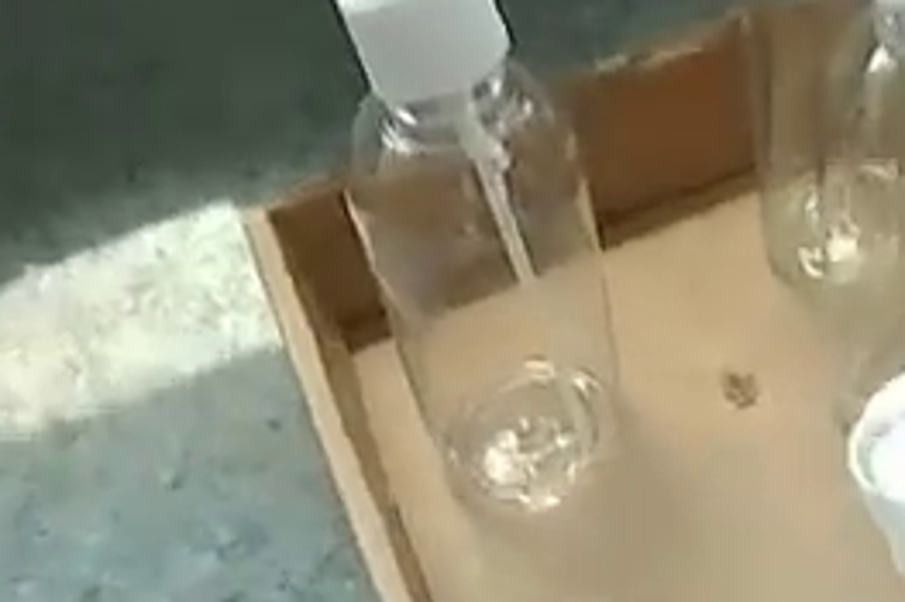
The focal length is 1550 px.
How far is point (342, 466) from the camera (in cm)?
28.2
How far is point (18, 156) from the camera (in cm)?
39.6
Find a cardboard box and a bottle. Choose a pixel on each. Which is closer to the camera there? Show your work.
Cardboard box: pixel (734, 541), depth ≈ 31.1 cm
Bottle: pixel (469, 187), depth ≈ 25.4 cm
Compare the depths: 25.4 < 31.1
Closer: bottle
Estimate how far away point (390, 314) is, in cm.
27.6
